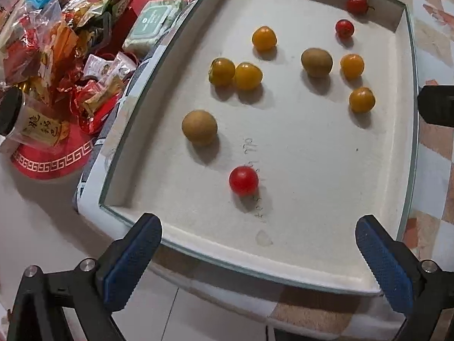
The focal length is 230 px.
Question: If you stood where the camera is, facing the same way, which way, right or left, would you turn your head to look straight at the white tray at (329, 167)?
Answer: Right

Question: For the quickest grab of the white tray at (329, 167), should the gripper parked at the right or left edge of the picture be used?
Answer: Right

